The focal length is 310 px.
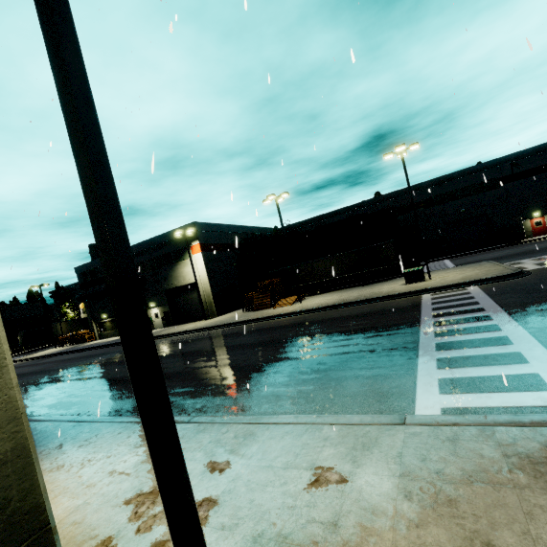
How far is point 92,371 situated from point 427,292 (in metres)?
21.9

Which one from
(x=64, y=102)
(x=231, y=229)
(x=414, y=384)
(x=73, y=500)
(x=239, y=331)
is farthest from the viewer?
(x=231, y=229)

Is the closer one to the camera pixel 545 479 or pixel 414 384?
pixel 545 479

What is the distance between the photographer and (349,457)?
4614 millimetres

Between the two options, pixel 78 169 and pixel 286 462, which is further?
pixel 286 462

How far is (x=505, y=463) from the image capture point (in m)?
3.77

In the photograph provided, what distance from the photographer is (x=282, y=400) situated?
797cm

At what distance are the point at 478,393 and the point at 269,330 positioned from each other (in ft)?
45.9

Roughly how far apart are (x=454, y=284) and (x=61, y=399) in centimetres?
2161

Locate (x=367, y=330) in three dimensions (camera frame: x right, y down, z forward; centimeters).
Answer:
(411, 252, 1330)

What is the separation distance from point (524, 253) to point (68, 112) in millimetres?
34286

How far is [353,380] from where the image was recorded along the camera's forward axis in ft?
26.8

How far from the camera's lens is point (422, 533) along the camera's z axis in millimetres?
3106

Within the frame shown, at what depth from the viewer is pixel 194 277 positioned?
1288 inches

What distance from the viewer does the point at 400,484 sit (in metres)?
3.84

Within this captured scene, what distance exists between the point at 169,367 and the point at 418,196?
41.6 metres

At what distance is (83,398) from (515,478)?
1524cm

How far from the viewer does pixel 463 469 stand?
3825 mm

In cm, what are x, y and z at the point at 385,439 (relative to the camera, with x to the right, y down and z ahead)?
(181, 269, 485)

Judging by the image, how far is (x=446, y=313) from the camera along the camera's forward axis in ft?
42.0

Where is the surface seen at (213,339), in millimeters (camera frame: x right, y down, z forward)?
(-4133, 4596, 20881)

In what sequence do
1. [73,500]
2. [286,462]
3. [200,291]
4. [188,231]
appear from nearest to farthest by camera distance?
1. [286,462]
2. [73,500]
3. [188,231]
4. [200,291]

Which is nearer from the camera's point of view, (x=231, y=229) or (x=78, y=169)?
(x=78, y=169)
